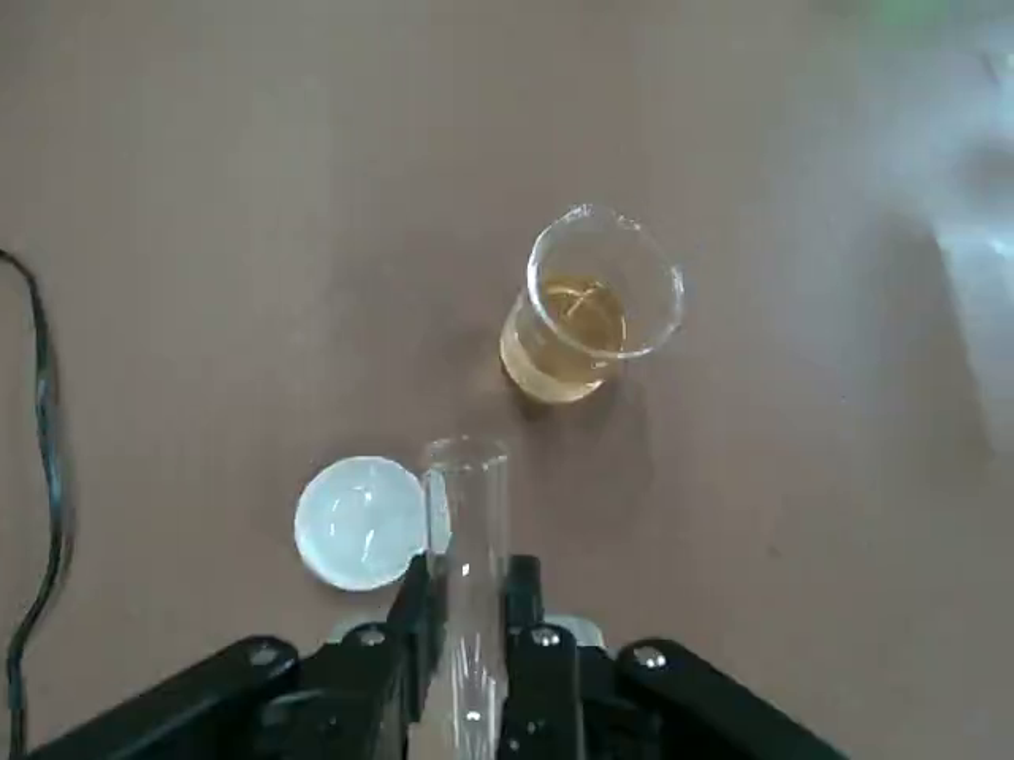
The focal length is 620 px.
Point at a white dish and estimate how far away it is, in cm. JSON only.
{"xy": [360, 523], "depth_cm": 31.3}
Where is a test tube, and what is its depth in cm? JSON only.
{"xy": [466, 510], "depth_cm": 15.7}
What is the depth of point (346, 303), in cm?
36.6
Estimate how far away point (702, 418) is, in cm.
39.4
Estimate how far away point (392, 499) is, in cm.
31.9
